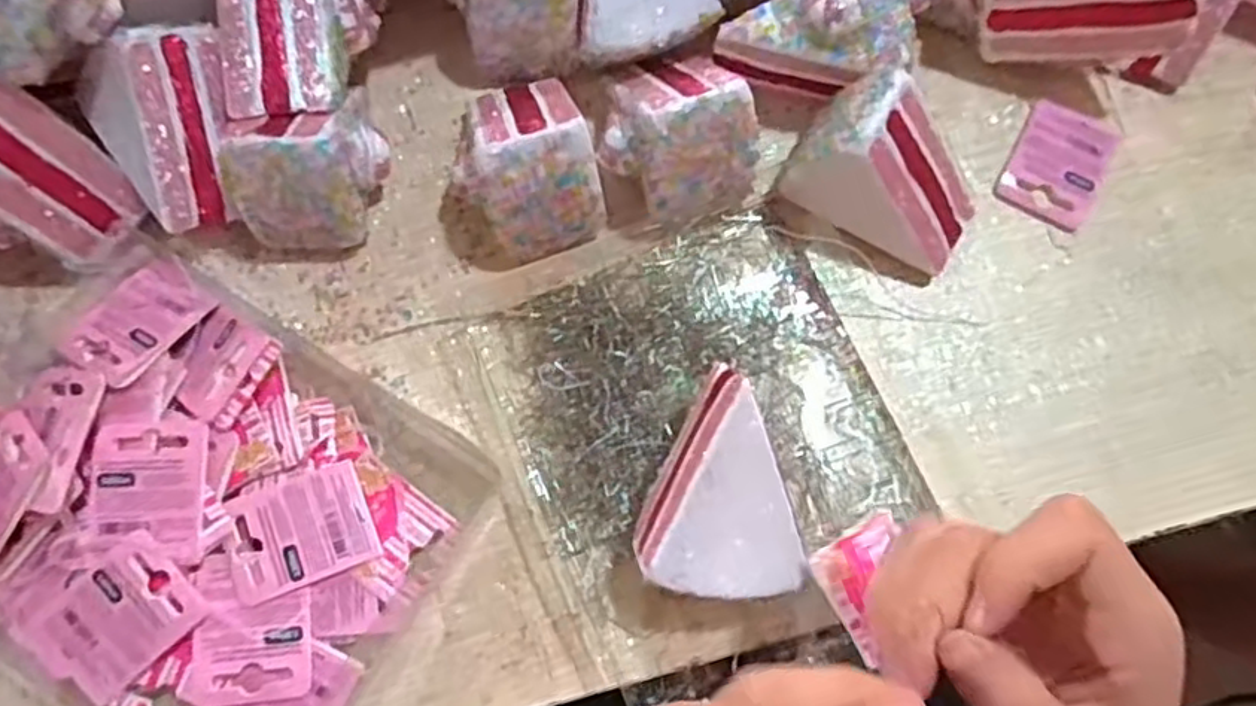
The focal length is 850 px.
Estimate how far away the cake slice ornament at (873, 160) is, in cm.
38.8
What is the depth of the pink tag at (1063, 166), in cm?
42.3
